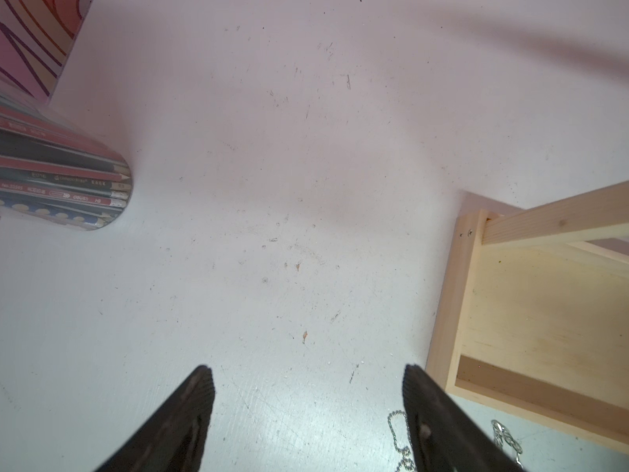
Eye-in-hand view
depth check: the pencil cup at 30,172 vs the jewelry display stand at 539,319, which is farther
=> jewelry display stand
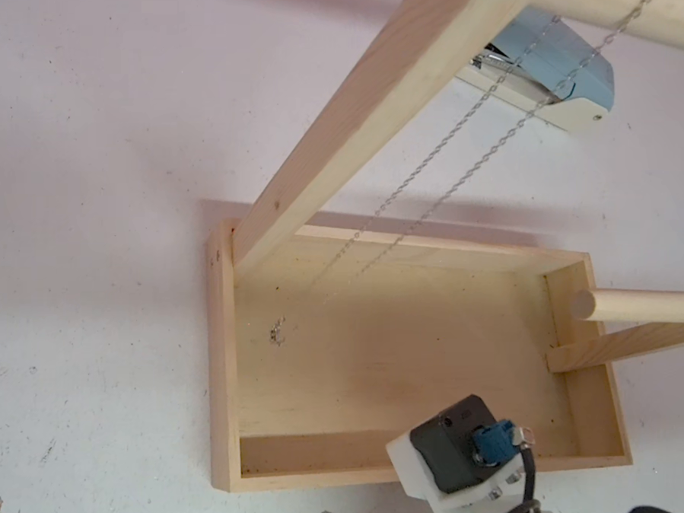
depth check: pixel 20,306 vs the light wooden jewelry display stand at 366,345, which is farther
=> light wooden jewelry display stand at 366,345
